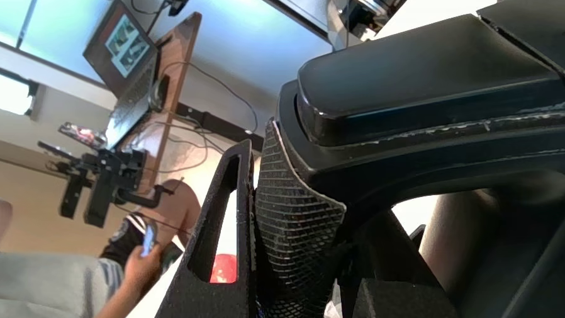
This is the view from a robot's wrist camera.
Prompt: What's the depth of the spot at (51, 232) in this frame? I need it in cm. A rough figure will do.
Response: 244

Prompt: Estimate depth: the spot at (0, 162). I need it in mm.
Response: 2625

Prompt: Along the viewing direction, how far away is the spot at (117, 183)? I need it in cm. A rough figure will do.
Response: 104

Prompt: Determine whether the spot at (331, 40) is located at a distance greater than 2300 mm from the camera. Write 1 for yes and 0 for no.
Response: 0

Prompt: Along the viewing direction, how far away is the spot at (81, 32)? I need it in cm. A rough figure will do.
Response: 142

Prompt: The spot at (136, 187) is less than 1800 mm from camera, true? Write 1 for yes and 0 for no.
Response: 1

